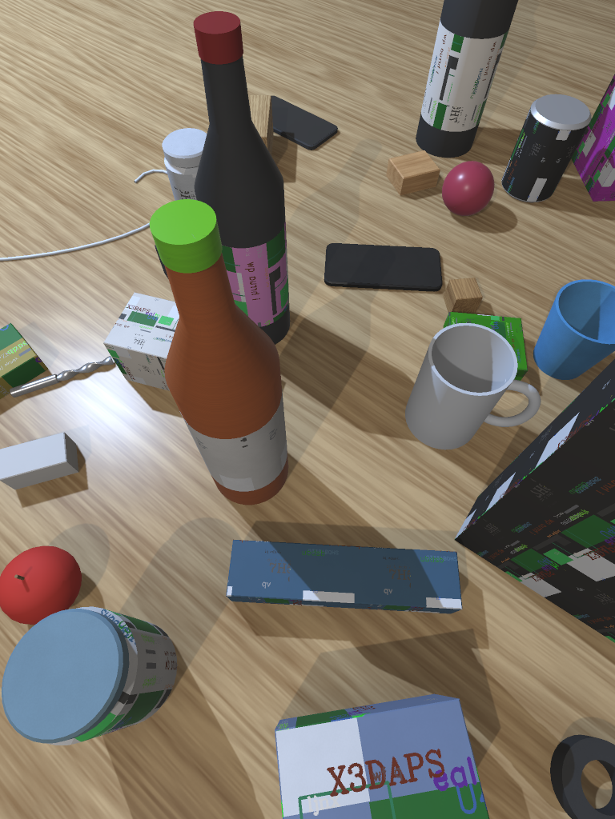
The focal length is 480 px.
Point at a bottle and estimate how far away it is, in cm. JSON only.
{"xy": [220, 361], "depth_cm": 27.4}
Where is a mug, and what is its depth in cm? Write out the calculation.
Position in the image: (468, 369)
Edge pixels: (407, 404), (516, 363)
Span in pixels = sqrt((516 - 407)**2 + (404 - 363)**2) = 116 px
True span ~ 11.2 cm
Depth = focal length * true span / span in pixels = 480 * 11.2 / 116 = 46.3 cm
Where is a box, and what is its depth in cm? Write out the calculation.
Position in the image: (344, 577)
Edge pixels: (229, 570), (459, 583)
Span in pixels = sqrt((459 - 229)**2 + (583 - 570)**2) = 230 px
True span ~ 19.0 cm
Depth = focal length * true span / span in pixels = 480 * 19.0 / 230 = 39.7 cm
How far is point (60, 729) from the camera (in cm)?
26.5
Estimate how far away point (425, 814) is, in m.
0.29
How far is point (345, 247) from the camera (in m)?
0.62
